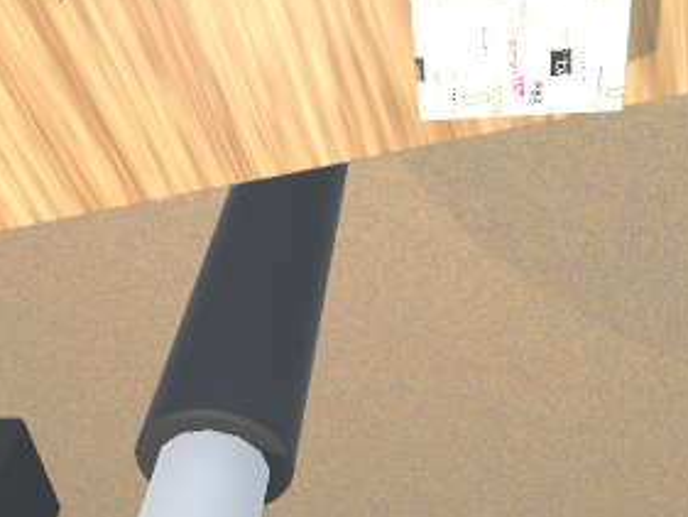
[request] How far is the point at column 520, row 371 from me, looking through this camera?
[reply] I'd say 1.51 m.
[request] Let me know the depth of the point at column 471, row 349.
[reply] 1.49 m, roughly.
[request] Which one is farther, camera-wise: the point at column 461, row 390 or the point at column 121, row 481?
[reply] The point at column 121, row 481 is further.
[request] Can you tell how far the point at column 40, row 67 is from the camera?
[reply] Somewhere near 0.38 m.
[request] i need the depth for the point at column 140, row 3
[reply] Its depth is about 0.36 m.
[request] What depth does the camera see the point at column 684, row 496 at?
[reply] The camera is 1.67 m from the point at column 684, row 496.
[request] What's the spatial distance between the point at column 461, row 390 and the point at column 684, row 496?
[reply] The distance is about 0.54 m.
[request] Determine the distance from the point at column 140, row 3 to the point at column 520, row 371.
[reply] Somewhere around 1.25 m.
